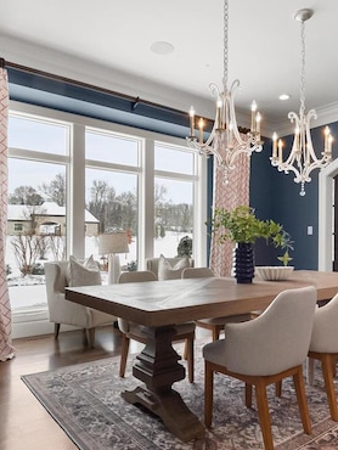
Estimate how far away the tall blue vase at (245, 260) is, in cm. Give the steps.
Edge pixels: (244, 242), (244, 283)
True size ≈ 32.6 cm
Apparent size = 283 - 242 = 41 px
Focal length ≈ 370 px
Depth = focal length · true size / apparent size = 370 · 32.6 / 41 = 294.2 cm
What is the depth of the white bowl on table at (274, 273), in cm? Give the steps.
Edge pixels: (255, 272), (293, 272)
True size ≈ 31.4 cm
Apparent size = 293 - 255 = 38 px
Depth = focal length · true size / apparent size = 370 · 31.4 / 38 = 305.7 cm
